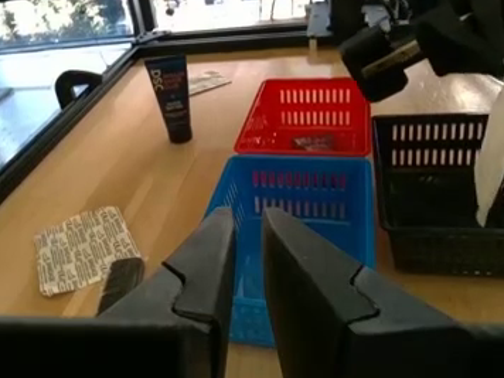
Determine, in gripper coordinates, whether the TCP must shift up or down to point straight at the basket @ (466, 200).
down

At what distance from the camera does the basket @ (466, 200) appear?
approximately 379 mm

